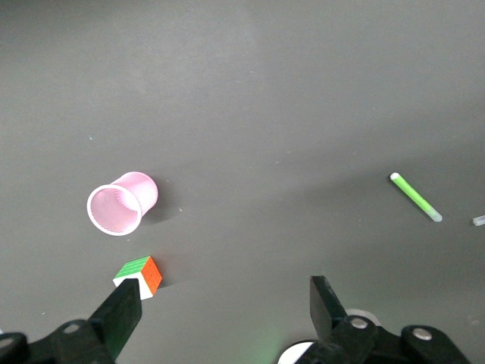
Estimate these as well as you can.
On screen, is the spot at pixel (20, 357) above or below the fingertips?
below
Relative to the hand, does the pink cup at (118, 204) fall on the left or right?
left
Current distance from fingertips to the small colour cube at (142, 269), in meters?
0.445 meters
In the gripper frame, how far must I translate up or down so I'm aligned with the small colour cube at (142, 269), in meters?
0.132 meters down
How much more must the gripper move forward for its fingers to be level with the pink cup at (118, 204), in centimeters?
37.3 centimeters
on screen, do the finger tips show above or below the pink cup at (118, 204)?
below
